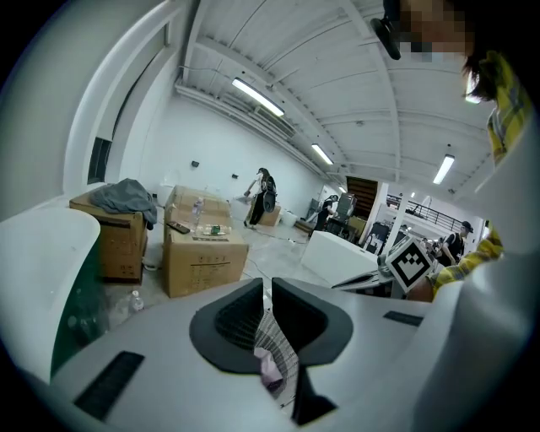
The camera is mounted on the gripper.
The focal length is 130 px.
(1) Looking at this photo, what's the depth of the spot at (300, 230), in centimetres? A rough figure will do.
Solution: 443 cm.
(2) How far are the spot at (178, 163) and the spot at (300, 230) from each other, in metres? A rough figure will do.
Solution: 4.17 m.
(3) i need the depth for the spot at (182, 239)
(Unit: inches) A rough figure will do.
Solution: 26 in.
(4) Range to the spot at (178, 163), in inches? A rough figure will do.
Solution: 97 in.
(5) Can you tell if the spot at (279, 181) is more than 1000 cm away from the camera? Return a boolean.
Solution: False
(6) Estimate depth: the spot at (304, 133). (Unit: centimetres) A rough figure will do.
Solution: 313 cm.
